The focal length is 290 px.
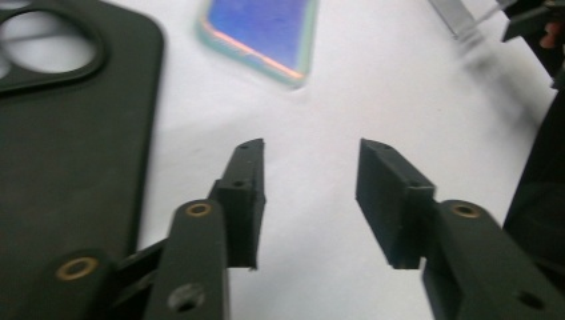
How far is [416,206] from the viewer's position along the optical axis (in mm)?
75

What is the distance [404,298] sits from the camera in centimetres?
17.5

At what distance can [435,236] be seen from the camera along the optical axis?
71 millimetres

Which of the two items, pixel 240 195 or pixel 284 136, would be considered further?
pixel 284 136

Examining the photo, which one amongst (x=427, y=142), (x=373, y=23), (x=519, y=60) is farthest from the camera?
(x=519, y=60)

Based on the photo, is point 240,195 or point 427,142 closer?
point 240,195

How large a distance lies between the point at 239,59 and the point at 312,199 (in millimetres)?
94

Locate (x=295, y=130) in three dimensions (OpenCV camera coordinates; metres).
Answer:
(0.008, -0.018, 0.177)

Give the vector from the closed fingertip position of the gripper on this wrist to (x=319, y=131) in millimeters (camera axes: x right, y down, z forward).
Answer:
(14, -20, 74)

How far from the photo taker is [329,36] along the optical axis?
0.226m

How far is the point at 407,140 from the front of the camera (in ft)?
0.753

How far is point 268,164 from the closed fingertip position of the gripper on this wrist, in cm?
5.1

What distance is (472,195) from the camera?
250mm

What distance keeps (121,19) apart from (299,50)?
11.0cm

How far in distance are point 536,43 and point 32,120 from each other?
65.4cm

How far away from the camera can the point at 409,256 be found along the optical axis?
80mm

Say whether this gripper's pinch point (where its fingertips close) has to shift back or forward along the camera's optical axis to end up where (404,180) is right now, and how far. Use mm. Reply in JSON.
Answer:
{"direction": "back", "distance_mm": 35}

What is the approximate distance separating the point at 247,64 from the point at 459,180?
7.94 inches

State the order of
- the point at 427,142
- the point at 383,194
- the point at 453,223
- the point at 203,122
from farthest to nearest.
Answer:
1. the point at 427,142
2. the point at 203,122
3. the point at 383,194
4. the point at 453,223

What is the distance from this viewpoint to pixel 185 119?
145mm

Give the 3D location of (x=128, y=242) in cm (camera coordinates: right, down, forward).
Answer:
(-5.9, 3.1, 11.0)

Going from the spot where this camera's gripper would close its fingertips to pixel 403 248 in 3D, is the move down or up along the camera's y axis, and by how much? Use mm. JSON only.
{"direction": "down", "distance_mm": 22}

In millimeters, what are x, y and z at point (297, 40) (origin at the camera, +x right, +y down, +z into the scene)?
(11, -85, 205)

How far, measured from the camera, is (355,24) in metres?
0.249

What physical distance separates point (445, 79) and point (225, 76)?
9.57 inches

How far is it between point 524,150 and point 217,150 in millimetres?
366

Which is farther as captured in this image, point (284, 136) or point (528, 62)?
point (528, 62)
